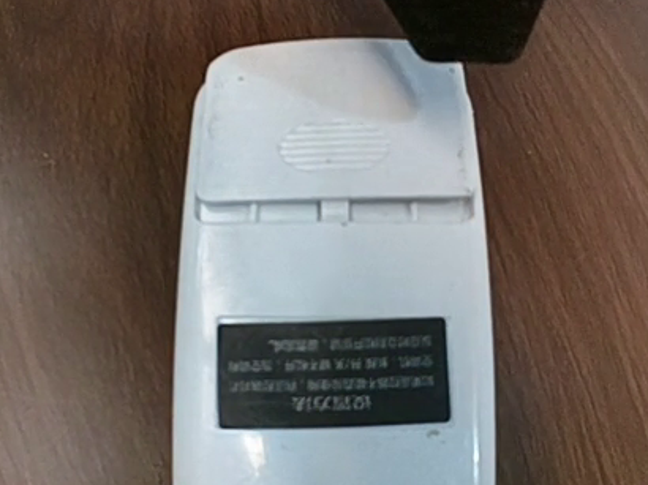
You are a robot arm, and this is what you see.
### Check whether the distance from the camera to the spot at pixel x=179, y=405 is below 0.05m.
no

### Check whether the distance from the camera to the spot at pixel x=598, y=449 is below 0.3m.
yes

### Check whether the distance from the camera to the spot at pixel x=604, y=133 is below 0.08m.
no

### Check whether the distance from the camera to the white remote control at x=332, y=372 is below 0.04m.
no

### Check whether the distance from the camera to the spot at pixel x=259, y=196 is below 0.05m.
no

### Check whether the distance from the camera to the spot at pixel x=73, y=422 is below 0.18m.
yes

